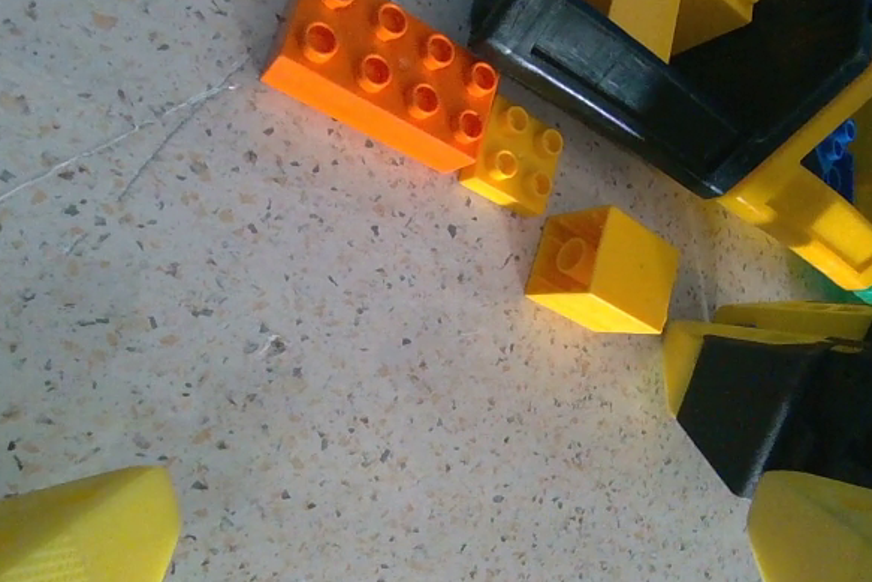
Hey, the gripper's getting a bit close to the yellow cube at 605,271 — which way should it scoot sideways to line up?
right
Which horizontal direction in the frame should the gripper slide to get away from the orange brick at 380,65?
right
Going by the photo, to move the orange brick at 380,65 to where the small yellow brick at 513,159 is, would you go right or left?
right
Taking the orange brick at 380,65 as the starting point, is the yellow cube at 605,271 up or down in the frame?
down
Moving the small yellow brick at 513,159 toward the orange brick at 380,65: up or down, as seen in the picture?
up
